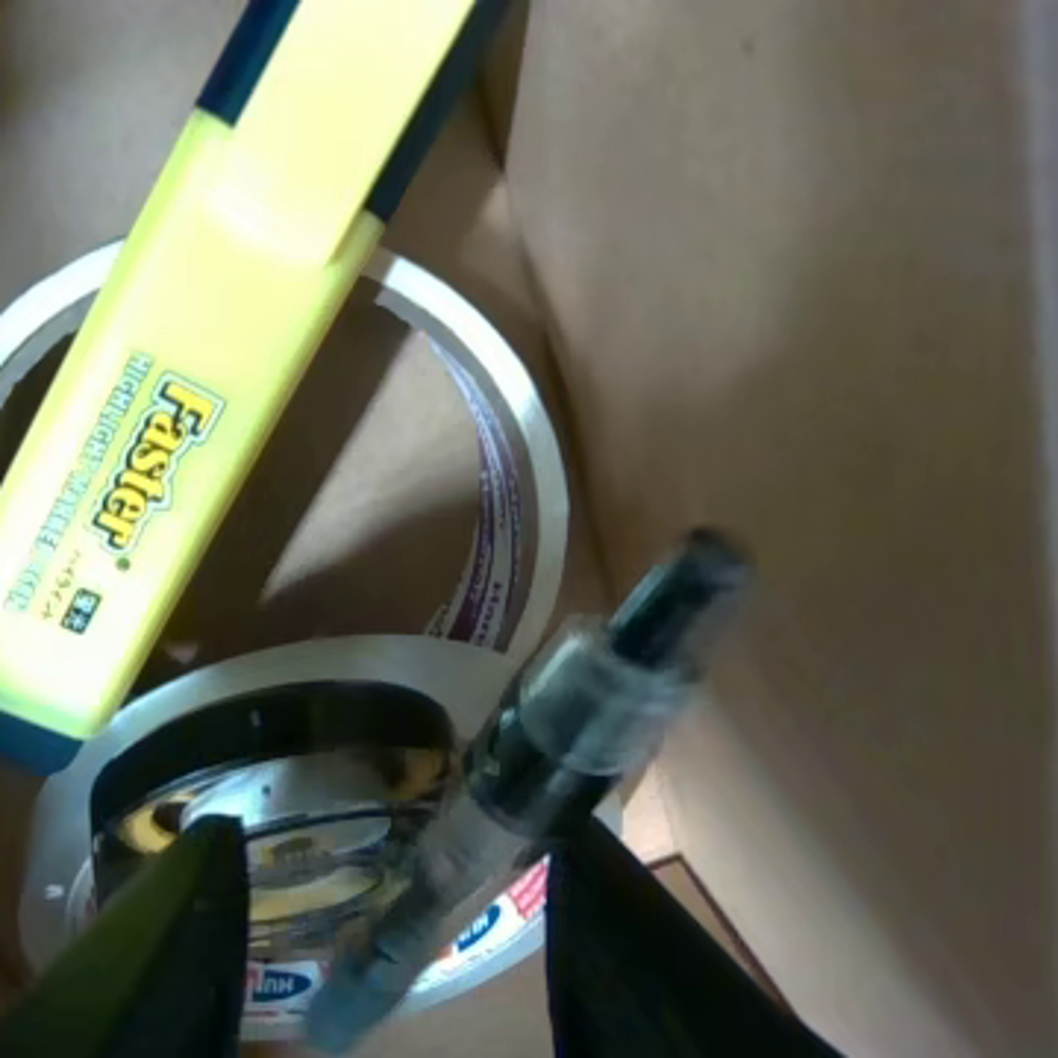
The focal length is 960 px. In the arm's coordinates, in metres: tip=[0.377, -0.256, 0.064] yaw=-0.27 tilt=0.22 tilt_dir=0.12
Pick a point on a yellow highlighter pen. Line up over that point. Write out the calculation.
Yellow highlighter pen: at (339, 77)
Spot straight below the gripper: (344, 739)
Gap right in the picture ~ 0.001 m
Gap up in the picture ~ 0.073 m
Picture right, in the arm's axes = (cos(yaw), sin(yaw)) = (cos(-0.27), sin(-0.27)) = (0.964, -0.267)
Picture up, in the arm's axes = (-sin(yaw), cos(yaw)) = (0.267, 0.964)
Move = gap right * picture right + gap up * picture up = 0.001 * (0.964, -0.267) + 0.073 * (0.267, 0.964) = (0.020, 0.070) m
Target = tip + move = (0.377, -0.256) + (0.020, 0.070) = (0.397, -0.186) m
Distance to move = sqrt(0.020**2 + 0.070**2) = 0.073 m
Lined up before the move (within 0.02 m)? 0.073 >= 0.02, so no
